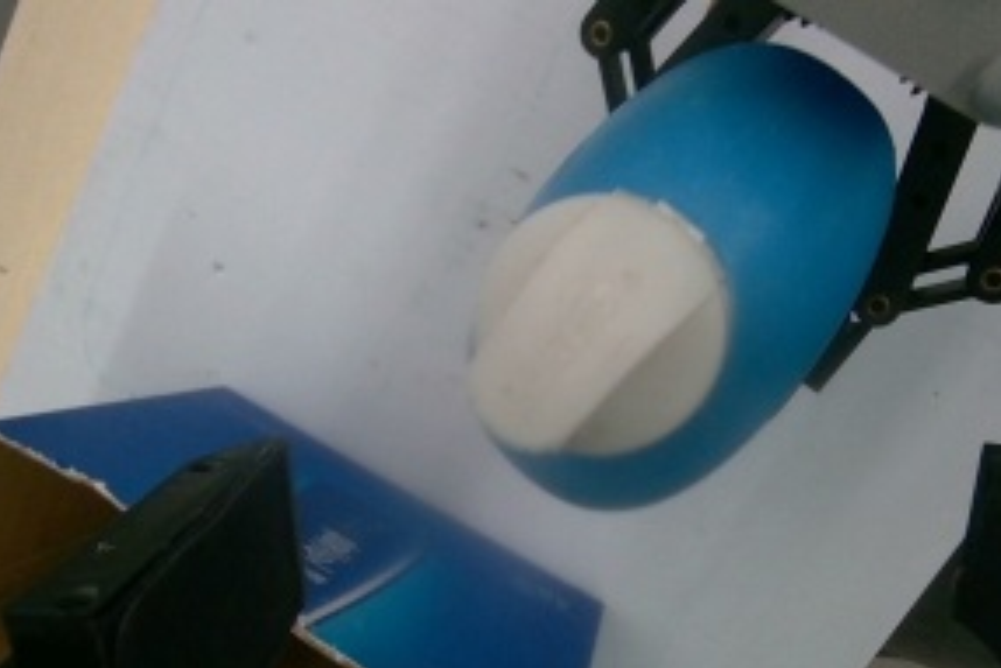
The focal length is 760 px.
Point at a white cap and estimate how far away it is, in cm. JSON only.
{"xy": [603, 313], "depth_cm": 8.9}
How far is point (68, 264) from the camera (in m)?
0.428
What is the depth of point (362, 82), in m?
0.390
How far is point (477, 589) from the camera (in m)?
0.354
